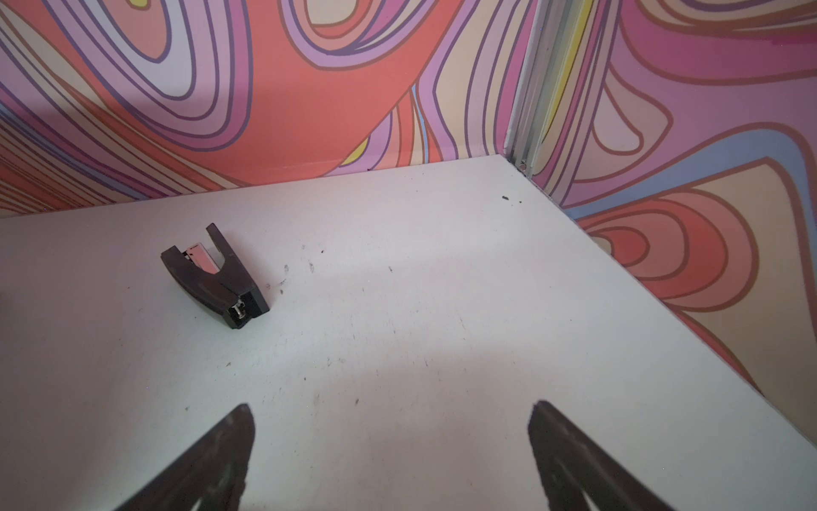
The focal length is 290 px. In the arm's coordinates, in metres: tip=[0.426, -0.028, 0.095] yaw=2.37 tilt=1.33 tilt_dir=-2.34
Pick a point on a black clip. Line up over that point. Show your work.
Black clip: pixel (225, 290)
Spot straight below the gripper: (398, 490)
Offset right in the picture: about -0.134 m
Offset up in the picture: about 0.109 m
Picture right, in the arm's axes = (cos(yaw), sin(yaw)) = (cos(2.37), sin(2.37)) = (-0.717, 0.697)
Picture up, in the arm's axes = (-sin(yaw), cos(yaw)) = (-0.697, -0.717)
Move = offset right * picture right + offset up * picture up = -0.134 * (-0.717, 0.697) + 0.109 * (-0.697, -0.717) = (0.020, -0.172) m
Target = tip + move = (0.426, -0.028) + (0.020, -0.172) = (0.446, -0.200) m
Distance to move = sqrt(0.020^2 + (-0.172)^2) = 0.173 m
Already lined up (within 0.02 m)? 0.173 >= 0.02, so no
